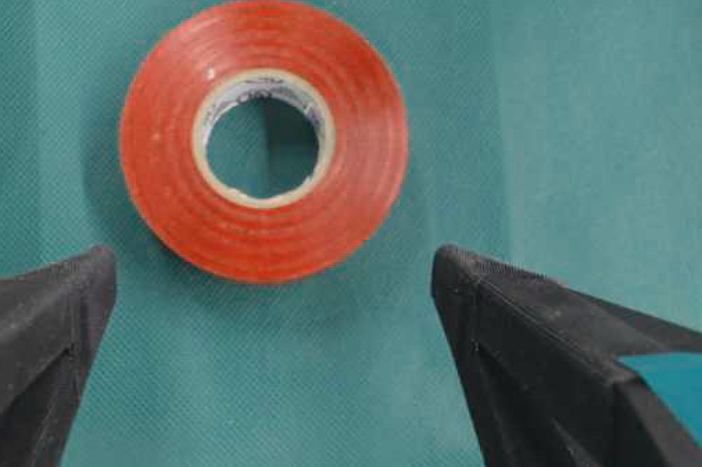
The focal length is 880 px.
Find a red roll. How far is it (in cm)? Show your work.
Pixel: (364, 172)
Opposite edges: (120, 141), (407, 141)
Apparent span = 407 - 120 = 287 px
Real span ≈ 7.4 cm
Distance from the camera = focal length * real span / apparent span = 880 * 7.4 / 287 = 22.7 cm
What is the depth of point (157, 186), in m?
0.224
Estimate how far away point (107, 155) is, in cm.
24.4
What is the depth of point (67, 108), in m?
0.246
